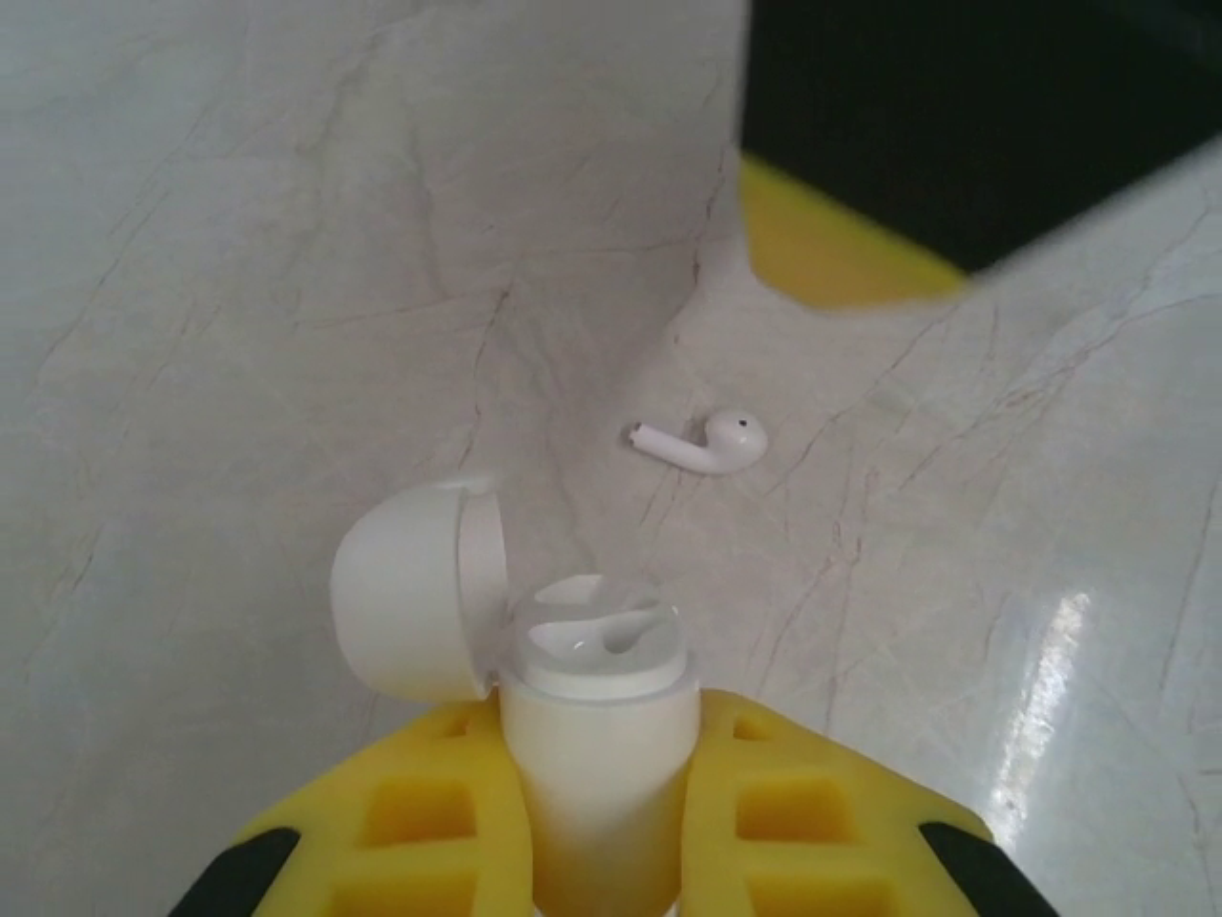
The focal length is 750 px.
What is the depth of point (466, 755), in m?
0.070
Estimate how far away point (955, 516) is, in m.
0.183
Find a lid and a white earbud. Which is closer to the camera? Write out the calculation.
Lid: pixel (417, 574), depth ≈ 6.6 cm
White earbud: pixel (736, 438), depth ≈ 19.0 cm
Compare the depths: 6.6 < 19.0
Answer: lid
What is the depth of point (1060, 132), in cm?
7.9
